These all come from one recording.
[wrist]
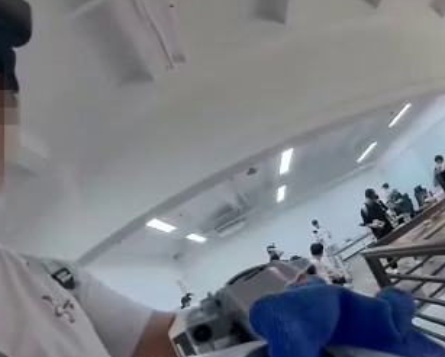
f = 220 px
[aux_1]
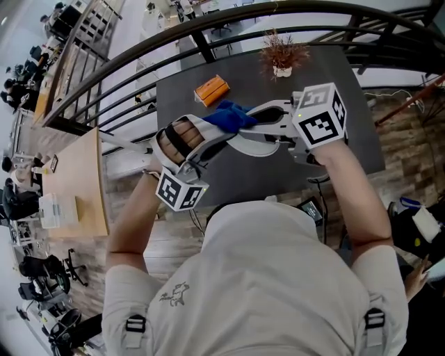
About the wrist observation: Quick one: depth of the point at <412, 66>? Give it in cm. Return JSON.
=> {"estimate_cm": 203}
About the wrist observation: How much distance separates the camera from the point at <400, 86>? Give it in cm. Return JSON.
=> {"estimate_cm": 194}
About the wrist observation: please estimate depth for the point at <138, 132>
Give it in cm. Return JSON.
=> {"estimate_cm": 223}
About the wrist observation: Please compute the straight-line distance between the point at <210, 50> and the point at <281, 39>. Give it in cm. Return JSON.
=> {"estimate_cm": 77}
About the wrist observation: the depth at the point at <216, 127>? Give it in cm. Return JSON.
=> {"estimate_cm": 209}
